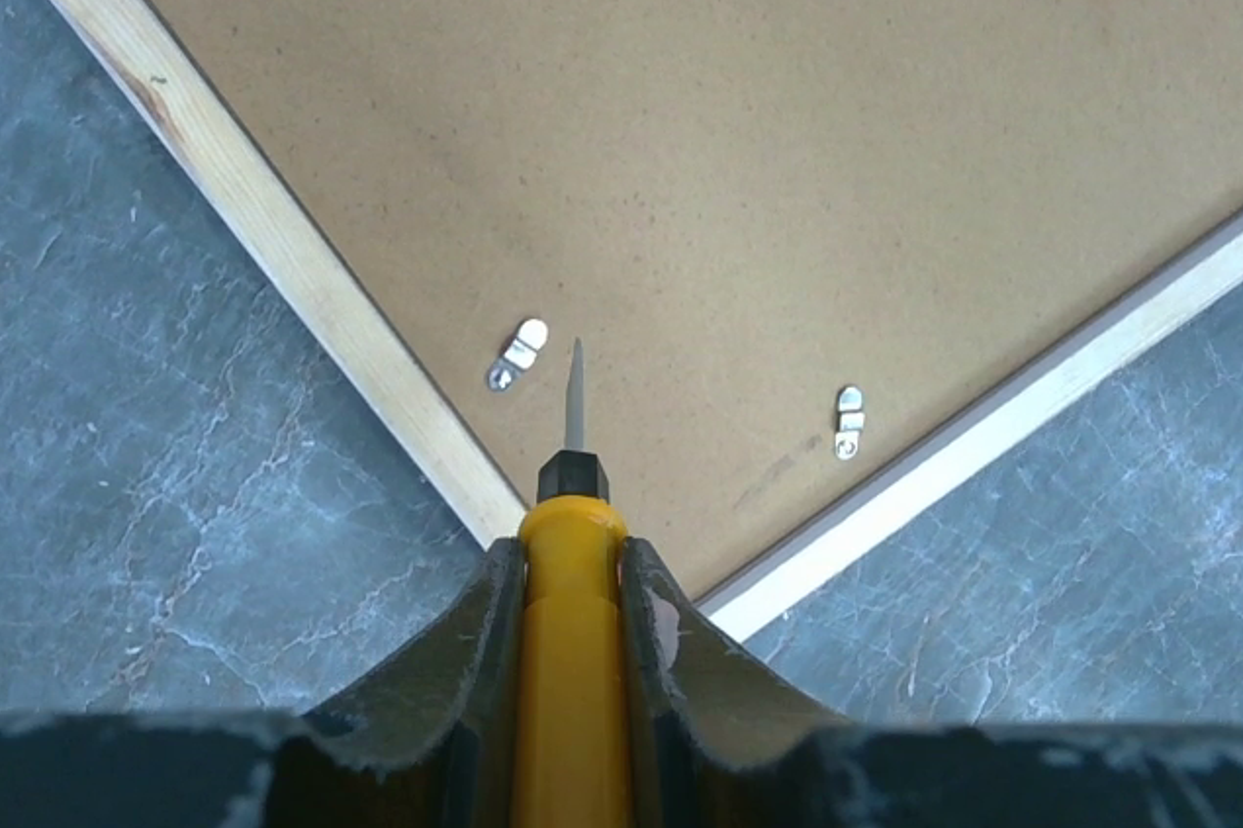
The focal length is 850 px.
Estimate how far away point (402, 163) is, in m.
0.212
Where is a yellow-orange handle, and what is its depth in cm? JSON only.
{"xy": [574, 811], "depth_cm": 9.3}
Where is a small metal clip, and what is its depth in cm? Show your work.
Pixel: (527, 341)
Endpoints: (493, 391), (541, 322)
Size in pixels = √((541 - 493)² + (391 - 322)²) = 84 px
True size ≈ 2.3 cm
Distance = focal length × true size / size in pixels = 850 × 2.3 / 84 = 23.3 cm
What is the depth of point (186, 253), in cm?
21.7
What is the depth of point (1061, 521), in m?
0.307
